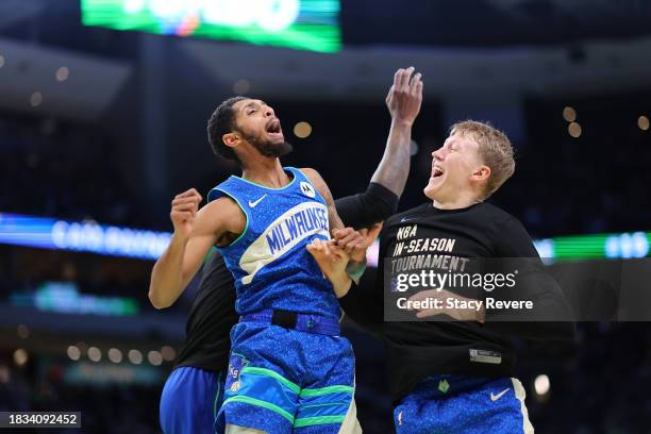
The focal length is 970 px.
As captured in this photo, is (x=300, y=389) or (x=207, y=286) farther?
(x=207, y=286)

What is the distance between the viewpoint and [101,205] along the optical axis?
73.6ft

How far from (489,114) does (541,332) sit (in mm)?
21128

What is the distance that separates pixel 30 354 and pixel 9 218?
5.30 meters

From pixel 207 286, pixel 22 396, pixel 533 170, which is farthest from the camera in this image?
pixel 533 170

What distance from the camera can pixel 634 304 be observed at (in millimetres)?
4070

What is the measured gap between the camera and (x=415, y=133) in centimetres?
2548

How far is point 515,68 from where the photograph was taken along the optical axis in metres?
23.5

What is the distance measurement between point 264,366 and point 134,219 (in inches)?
772

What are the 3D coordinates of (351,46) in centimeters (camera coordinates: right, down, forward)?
(65, -428, 2422)

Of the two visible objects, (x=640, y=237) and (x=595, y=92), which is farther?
(x=595, y=92)

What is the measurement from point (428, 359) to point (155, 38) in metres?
21.5

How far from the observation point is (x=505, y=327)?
3219mm

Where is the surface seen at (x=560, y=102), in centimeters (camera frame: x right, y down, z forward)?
(569, -277, 2345)

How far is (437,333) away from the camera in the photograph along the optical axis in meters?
3.22

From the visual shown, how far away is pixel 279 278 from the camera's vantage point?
362 centimetres

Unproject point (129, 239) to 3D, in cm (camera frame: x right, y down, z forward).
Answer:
(-450, 52, 2219)

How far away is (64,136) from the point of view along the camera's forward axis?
2352 centimetres

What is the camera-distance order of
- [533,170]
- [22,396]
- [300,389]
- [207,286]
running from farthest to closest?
[533,170]
[22,396]
[207,286]
[300,389]

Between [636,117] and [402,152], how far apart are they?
1952cm

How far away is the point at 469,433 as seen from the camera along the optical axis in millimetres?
3111

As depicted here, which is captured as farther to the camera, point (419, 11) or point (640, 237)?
point (419, 11)

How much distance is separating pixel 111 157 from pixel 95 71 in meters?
2.17
